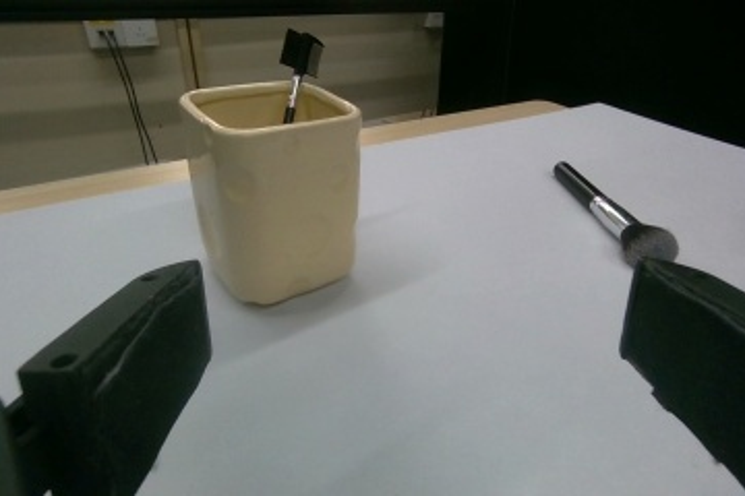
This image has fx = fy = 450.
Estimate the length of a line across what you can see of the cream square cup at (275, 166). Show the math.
Real size ~ 13.0 cm
Endpoints: (268, 84), (288, 296)
Size in the image = sqrt((288 - 268)**2 + (296 - 84)**2) = 213 px
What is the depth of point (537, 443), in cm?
20.2
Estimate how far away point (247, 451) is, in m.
0.19
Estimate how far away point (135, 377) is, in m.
0.07
